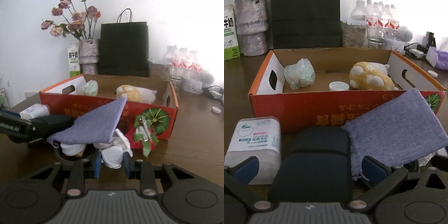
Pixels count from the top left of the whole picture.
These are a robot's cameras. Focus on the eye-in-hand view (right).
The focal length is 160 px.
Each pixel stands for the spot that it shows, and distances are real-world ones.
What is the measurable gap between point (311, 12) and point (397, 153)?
0.55 metres

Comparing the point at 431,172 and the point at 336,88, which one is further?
the point at 336,88

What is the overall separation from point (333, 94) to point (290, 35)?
1.496ft

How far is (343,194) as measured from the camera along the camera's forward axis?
12.6 cm

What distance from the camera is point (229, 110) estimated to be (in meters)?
0.28

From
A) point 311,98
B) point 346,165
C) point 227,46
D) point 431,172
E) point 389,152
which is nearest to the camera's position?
point 431,172

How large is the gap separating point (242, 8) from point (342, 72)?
43.7 centimetres

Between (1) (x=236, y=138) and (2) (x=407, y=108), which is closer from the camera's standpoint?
(1) (x=236, y=138)

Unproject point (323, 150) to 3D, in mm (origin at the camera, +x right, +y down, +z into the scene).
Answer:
(-12, 40, 168)

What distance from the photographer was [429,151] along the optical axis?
171mm

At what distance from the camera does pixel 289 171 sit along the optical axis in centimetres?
13.8

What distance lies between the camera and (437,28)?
0.74m

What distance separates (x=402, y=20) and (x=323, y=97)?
2.457 feet

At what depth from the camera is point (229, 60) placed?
535 millimetres

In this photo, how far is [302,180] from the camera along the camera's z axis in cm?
12.9

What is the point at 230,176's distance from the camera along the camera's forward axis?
71mm

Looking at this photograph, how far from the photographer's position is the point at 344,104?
0.23 metres

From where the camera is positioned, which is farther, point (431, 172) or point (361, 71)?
point (361, 71)

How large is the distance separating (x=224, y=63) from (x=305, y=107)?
507 mm

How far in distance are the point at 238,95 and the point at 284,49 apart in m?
0.16

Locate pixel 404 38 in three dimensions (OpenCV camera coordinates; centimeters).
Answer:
(35.1, -35.9, 69.8)

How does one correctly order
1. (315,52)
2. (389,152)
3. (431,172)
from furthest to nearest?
(315,52)
(389,152)
(431,172)

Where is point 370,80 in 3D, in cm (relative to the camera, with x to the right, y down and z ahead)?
(7.0, -6.3, 31.5)
